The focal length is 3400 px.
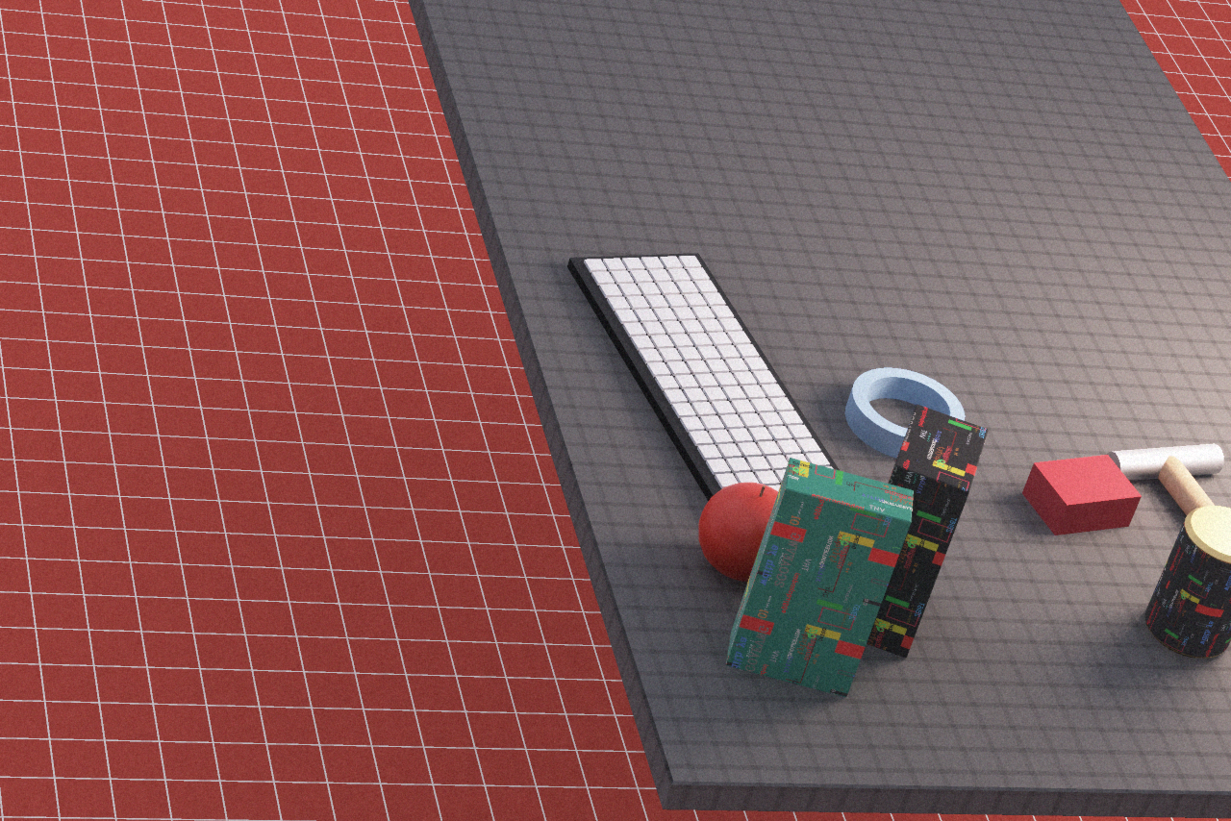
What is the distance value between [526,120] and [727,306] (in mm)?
331

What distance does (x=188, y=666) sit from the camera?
3739mm

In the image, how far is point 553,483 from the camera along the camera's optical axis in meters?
4.16

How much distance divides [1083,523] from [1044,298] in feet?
1.17

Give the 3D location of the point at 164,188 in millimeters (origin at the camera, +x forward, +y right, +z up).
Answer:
(4464, -591, 291)

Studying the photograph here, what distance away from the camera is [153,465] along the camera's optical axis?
4.00 m

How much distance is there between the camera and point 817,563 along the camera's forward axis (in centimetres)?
260.4

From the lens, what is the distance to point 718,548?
272.5 centimetres

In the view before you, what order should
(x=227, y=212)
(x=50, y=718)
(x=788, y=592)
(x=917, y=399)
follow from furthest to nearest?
1. (x=227, y=212)
2. (x=50, y=718)
3. (x=917, y=399)
4. (x=788, y=592)

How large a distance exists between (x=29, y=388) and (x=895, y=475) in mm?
1693

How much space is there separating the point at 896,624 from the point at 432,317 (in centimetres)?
174.4

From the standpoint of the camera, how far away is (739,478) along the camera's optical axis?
9.332ft

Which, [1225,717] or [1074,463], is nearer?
[1225,717]

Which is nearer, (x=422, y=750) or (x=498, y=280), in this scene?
(x=498, y=280)

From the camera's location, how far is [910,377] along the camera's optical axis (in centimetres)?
301.2

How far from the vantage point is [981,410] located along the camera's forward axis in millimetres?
3039

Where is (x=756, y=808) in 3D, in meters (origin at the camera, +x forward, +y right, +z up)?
(2.587, 0.107, -0.303)
